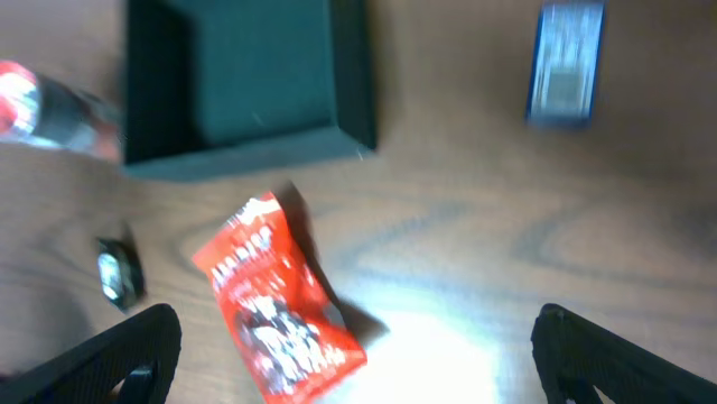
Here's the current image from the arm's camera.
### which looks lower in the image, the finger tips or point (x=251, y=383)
point (x=251, y=383)

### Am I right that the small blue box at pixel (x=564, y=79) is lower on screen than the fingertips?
no

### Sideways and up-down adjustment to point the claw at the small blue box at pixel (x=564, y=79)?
right: 13.7cm and up: 4.5cm

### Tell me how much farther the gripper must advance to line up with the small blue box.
17.9cm

